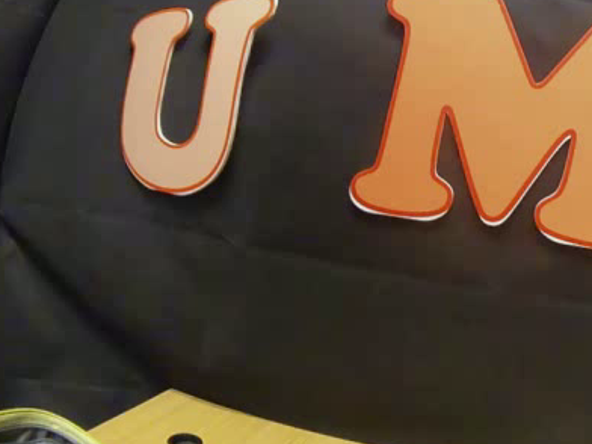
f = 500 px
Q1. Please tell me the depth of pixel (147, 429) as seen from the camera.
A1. About 26.8 inches.

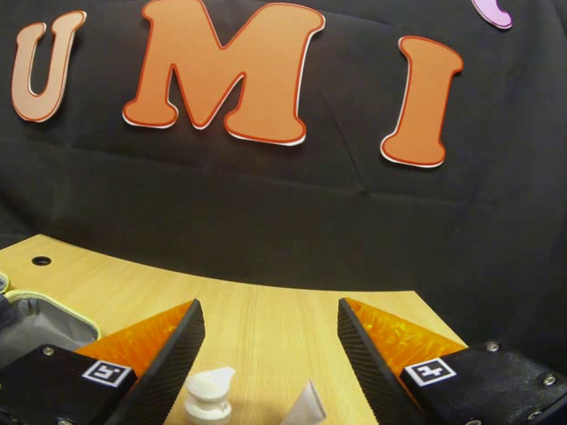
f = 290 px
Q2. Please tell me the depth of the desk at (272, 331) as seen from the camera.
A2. About 20.1 inches.

